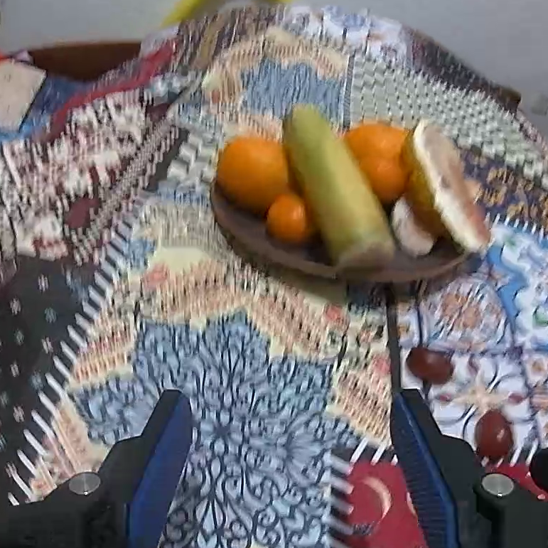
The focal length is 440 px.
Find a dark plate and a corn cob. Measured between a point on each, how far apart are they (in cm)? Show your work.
Dark plate: pixel (254, 250), depth ≈ 27.0 cm
Corn cob: pixel (339, 190), depth ≈ 23.2 cm
Difference in the image plane ≈ 5.7 cm
Depth difference = 27.0 − 23.2 = 3.8 cm
Distance = √(difference in the image plane² + depth difference²) = √(5.7² + 3.8²) = 6.9 cm
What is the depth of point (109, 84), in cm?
49.4
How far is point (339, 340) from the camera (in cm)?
23.9
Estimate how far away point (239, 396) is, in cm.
20.4
